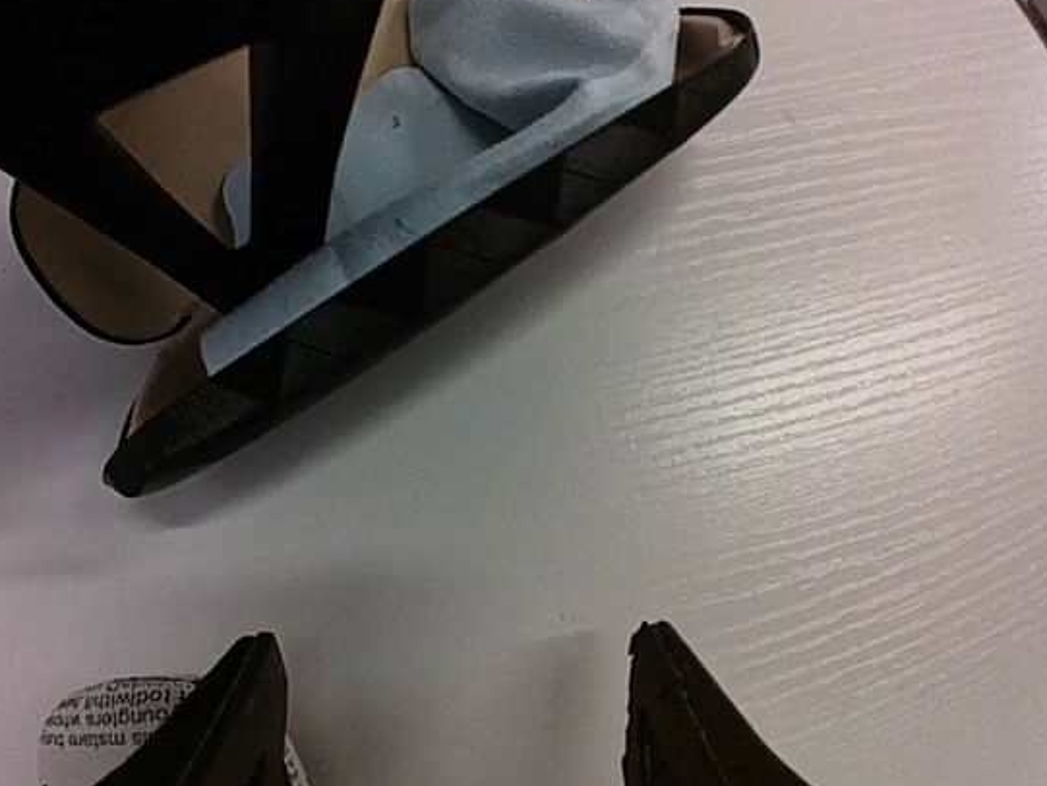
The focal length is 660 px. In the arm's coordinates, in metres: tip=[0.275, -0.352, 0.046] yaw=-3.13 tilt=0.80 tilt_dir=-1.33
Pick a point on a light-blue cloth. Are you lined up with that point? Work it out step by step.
Light-blue cloth: at (529, 62)
Going straight down, the gripper lands at: (476, 641)
Offset right in the picture ≈ 0.018 m
Offset up in the picture ≈ 0.115 m
Picture right, in the arm's axes = (cos(yaw), sin(yaw)) = (cos(-3.13), sin(-3.13)) = (-1.000, -0.012)
Picture up, in the arm's axes = (-sin(yaw), cos(yaw)) = (0.012, -1.000)
Move = offset right · picture right + offset up · picture up = 0.018 · (-1.000, -0.012) + 0.115 · (0.012, -1.000) = (-0.017, -0.115) m
Goal = tip + move = (0.275, -0.352) + (-0.017, -0.115) = (0.258, -0.467) m
Distance to move = √((-0.017)² + (-0.115)²) = 0.116 m
Lined up (within 0.02 m)? 0.116 ≥ 0.02, so no
